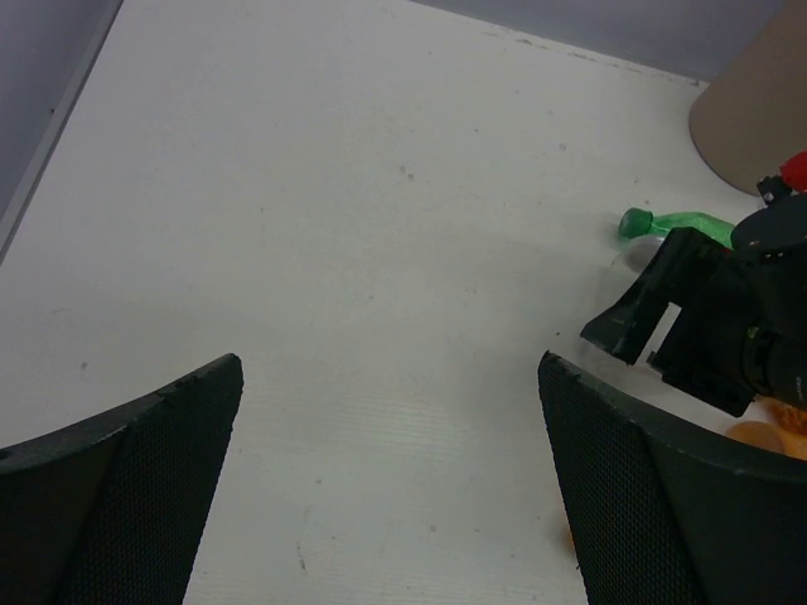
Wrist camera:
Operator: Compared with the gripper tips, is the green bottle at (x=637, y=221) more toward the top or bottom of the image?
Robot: Top
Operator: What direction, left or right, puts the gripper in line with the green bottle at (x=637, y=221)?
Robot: Right
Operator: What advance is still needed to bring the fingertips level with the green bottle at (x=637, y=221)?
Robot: Approximately 292 mm
